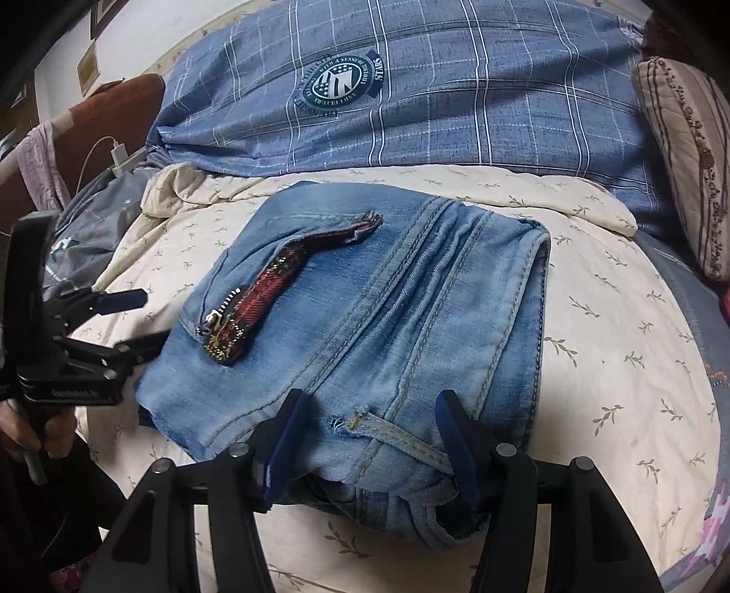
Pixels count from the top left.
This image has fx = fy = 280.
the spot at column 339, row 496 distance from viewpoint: 94 millimeters
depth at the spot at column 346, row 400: 106 millimeters
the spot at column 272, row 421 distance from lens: 88 millimeters
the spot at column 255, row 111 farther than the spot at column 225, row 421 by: 266 millimeters
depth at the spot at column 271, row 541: 106 millimeters
